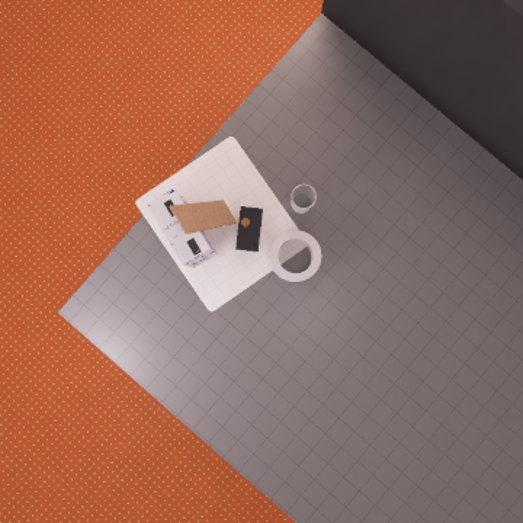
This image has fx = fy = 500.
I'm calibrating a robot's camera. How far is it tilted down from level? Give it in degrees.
86
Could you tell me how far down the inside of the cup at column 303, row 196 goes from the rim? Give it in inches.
3.0
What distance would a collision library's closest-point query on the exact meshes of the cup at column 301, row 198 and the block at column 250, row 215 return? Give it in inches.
2.5
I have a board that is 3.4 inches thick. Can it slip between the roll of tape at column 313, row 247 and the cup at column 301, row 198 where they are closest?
No.
